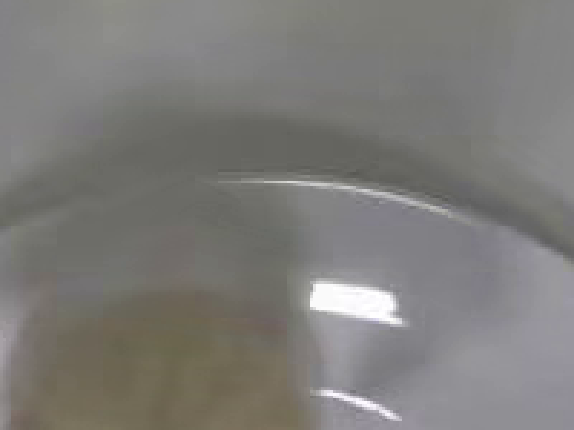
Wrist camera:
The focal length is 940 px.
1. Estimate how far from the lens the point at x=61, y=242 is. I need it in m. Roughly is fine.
Around 0.25 meters.
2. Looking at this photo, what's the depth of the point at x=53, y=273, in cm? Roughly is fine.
Around 25 centimeters.
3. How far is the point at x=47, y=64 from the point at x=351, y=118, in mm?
Around 92 millimeters.
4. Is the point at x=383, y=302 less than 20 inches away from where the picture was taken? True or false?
True.
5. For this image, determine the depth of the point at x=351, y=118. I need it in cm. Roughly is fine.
Around 29 centimeters.
